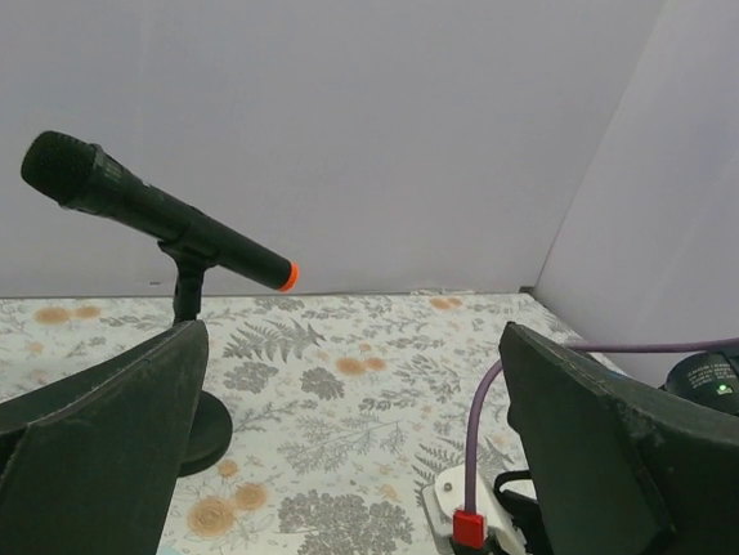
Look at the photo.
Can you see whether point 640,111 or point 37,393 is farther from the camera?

Point 640,111

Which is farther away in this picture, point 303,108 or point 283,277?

Point 303,108

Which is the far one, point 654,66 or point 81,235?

Point 654,66

